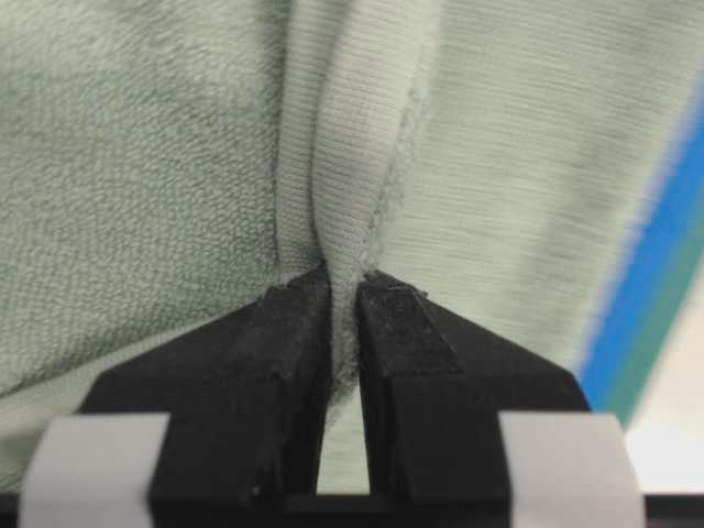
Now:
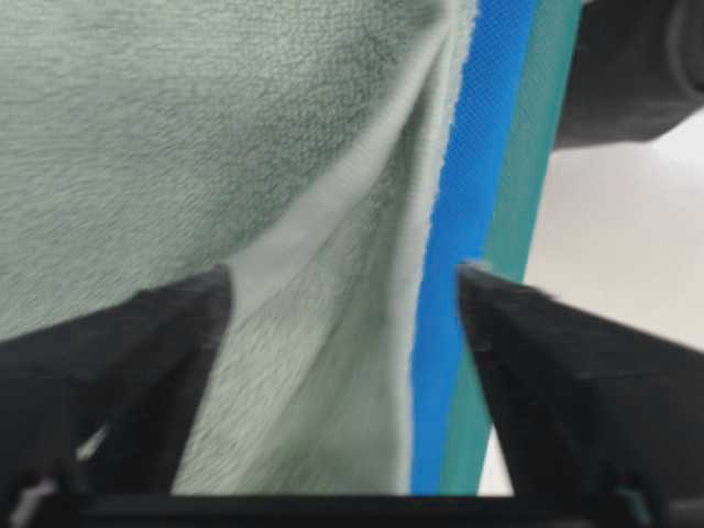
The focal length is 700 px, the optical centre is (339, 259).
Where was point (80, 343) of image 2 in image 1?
on the gripper
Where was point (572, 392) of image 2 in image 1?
on the gripper
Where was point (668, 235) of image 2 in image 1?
out of view
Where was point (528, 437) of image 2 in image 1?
on the gripper
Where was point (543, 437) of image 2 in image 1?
on the gripper
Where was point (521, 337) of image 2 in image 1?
on the gripper
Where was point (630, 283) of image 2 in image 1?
out of view
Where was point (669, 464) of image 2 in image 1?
on the gripper
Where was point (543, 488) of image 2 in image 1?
on the gripper
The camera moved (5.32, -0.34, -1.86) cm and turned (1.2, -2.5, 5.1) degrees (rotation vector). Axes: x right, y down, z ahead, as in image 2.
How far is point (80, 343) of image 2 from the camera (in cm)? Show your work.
In image 1: it moves with the camera, so can't triangulate
Estimated depth ~ 10.7 cm
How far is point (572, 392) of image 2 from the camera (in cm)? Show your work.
In image 1: it moves with the camera, so can't triangulate
Estimated depth ~ 9.8 cm
